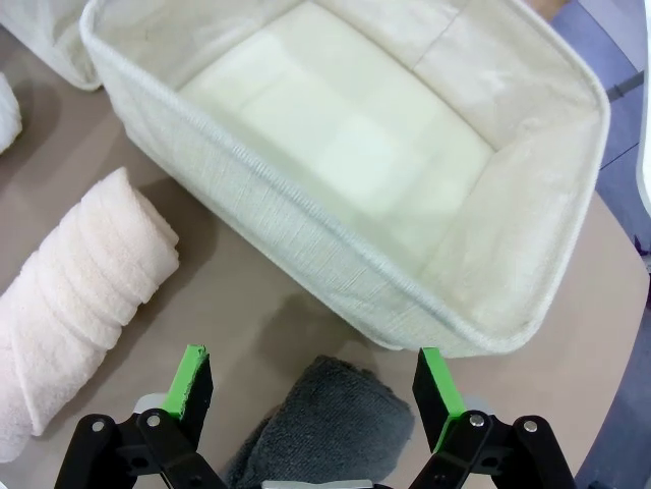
Find the distance between the grey towel at [326, 418] and the camera.
[A] 186 millimetres
[B] 102 millimetres
A
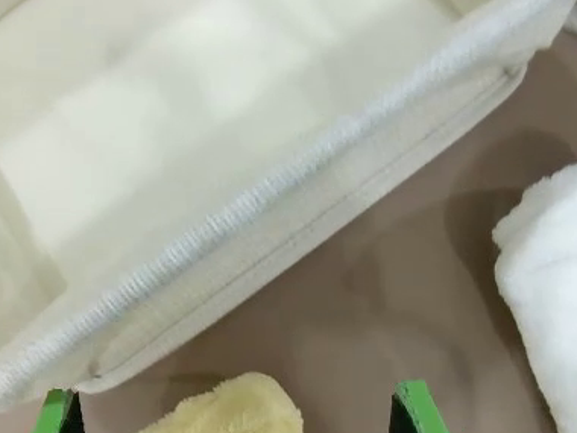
Find the distance between the surface at [34, 327] and the camera.
[A] 125 millimetres
[B] 262 millimetres
[C] 549 millimetres
A
